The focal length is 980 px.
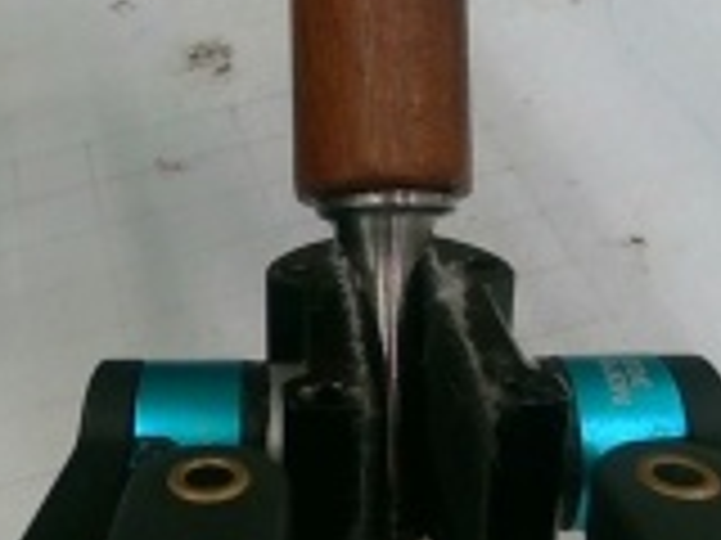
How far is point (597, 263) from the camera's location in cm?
26.2

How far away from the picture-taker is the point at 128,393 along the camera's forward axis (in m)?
0.083

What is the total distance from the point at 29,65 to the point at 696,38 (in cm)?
22.6

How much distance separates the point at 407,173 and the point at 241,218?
192 millimetres

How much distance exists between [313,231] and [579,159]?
8.0 centimetres

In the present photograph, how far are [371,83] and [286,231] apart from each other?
18.6 centimetres

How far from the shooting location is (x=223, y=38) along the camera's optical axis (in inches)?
13.54

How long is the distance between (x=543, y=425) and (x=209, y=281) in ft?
0.649

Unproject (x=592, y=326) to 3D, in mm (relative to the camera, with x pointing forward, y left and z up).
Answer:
(248, -57, -14)

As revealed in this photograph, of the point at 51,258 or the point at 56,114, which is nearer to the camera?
the point at 51,258

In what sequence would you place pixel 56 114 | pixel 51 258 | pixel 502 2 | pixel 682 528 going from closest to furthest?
pixel 682 528
pixel 51 258
pixel 56 114
pixel 502 2

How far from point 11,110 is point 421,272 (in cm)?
26.4

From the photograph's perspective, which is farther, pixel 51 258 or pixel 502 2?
pixel 502 2

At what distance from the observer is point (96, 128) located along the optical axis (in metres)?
0.313

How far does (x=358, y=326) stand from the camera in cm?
9.1

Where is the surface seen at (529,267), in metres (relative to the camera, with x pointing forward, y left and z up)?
(0.262, -0.044, 0.001)

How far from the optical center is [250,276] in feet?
0.871

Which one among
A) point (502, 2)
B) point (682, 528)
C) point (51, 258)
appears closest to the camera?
point (682, 528)

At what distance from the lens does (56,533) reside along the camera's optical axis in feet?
0.237

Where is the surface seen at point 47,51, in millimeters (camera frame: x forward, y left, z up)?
(346, 113, 79)

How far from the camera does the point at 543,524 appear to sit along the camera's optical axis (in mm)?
78

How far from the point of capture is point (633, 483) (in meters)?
0.070
